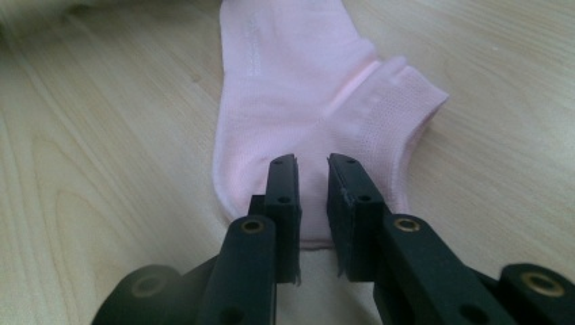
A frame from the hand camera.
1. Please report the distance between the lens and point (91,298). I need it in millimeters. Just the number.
102
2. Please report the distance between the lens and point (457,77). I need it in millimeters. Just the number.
148
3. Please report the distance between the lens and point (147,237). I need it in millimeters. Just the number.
113
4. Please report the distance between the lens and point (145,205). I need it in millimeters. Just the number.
121
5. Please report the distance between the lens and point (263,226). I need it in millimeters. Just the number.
68
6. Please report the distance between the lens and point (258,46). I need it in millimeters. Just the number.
165
